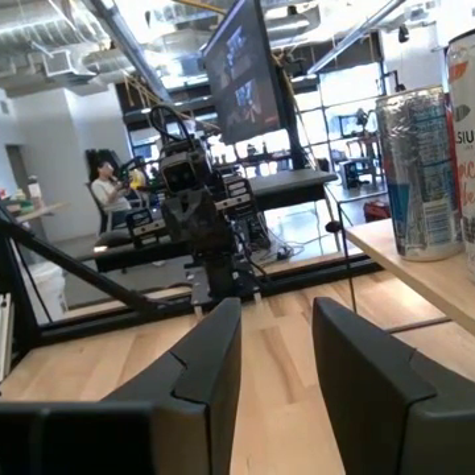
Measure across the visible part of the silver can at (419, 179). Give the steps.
True size ≈ 13.4 cm
Opposite edges: (410, 92), (429, 261)
Size in pixels = √((429 - 410)² + (261 - 92)²) = 170 px
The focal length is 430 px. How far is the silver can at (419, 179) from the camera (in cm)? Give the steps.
Depth = focal length · true size / size in pixels = 430 · 13.4 / 170 = 33.9 cm
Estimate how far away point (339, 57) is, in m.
4.744
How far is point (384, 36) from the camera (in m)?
4.691
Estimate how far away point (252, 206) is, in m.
0.607
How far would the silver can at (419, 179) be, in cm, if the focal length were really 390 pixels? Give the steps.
Depth = focal length · true size / size in pixels = 390 · 13.4 / 170 = 30.7 cm
